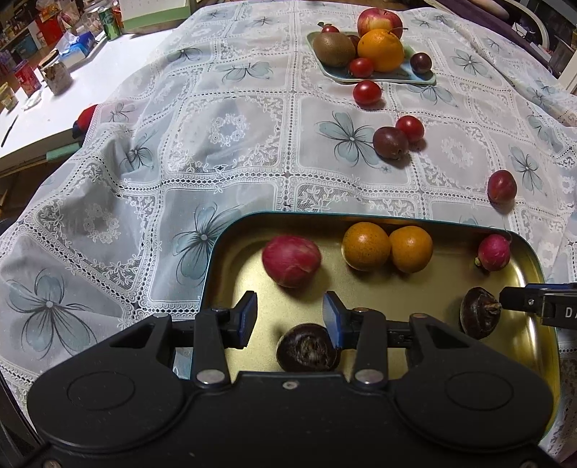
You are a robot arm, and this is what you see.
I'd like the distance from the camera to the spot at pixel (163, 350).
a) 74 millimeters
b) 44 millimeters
a)
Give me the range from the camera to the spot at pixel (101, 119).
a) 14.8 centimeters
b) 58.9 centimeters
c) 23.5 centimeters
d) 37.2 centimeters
d)
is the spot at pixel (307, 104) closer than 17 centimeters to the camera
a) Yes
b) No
b)
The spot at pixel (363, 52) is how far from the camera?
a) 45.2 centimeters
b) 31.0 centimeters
b)
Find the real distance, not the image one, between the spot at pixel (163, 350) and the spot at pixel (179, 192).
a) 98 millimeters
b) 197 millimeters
b)
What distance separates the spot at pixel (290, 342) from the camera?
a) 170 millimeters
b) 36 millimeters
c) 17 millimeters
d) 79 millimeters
a)
